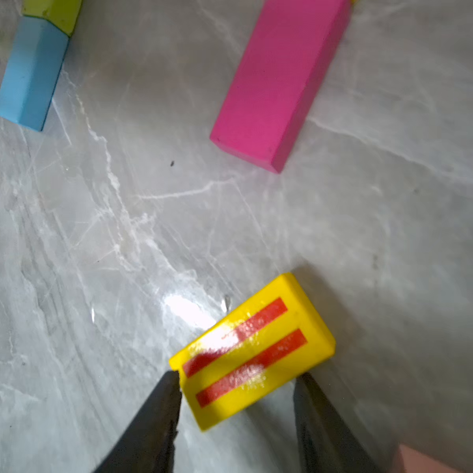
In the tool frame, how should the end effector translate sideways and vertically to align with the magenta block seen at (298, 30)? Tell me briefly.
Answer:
Move 2 cm right and 11 cm up.
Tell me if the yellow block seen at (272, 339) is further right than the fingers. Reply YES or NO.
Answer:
YES.
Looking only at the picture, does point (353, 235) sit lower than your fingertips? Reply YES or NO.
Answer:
NO.
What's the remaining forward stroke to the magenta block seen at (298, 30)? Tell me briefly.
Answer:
5 cm along the approach axis.
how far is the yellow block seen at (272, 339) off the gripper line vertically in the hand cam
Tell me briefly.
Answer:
Roughly 2 cm up.
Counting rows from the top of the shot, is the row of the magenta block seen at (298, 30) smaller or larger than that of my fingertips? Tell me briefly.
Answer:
The row number is smaller for the magenta block seen at (298, 30).
